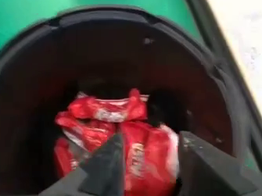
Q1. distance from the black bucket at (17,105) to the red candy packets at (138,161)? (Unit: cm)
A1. 12.5 cm

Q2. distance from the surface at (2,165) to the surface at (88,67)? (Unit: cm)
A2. 11.3 cm

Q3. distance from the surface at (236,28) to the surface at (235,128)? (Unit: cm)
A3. 135.8 cm

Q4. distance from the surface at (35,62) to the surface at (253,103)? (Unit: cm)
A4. 23.5 cm

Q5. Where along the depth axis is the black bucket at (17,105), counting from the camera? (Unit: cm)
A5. 20.1 cm

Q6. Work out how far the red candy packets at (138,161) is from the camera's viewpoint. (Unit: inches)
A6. 9.9 in

